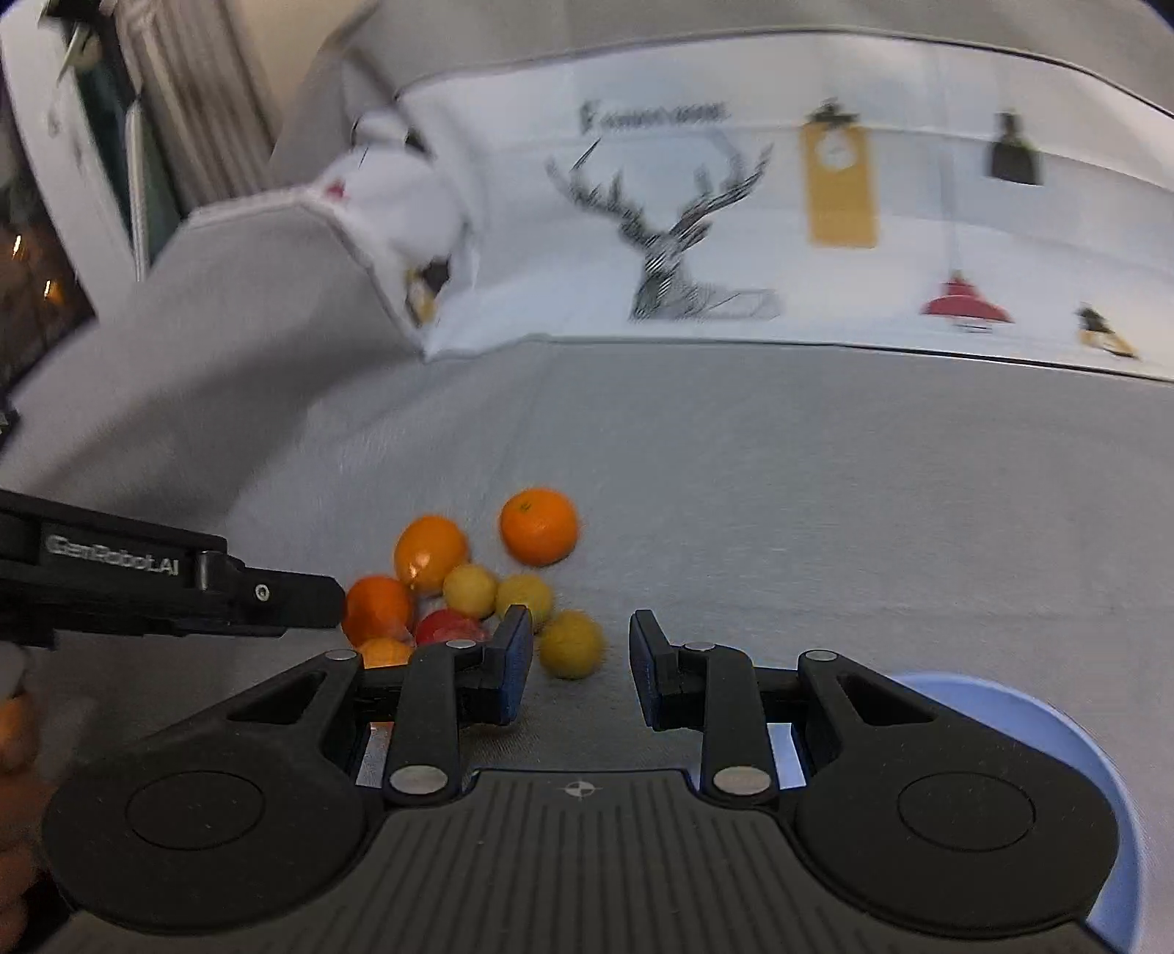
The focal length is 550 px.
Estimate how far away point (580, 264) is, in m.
0.461
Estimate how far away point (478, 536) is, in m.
0.292
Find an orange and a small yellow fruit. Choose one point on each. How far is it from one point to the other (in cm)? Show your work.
Orange: pixel (434, 544), depth: about 25.7 cm
Small yellow fruit: pixel (523, 588), depth: about 24.1 cm
Offset in the image plane: about 4.8 cm
Depth offset = 25.7 - 24.1 = 1.6 cm
Straight-line distance = sqrt(offset in the image plane^2 + depth offset^2) = sqrt(4.8^2 + 1.6^2) = 5.1 cm
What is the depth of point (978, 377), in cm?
29.2
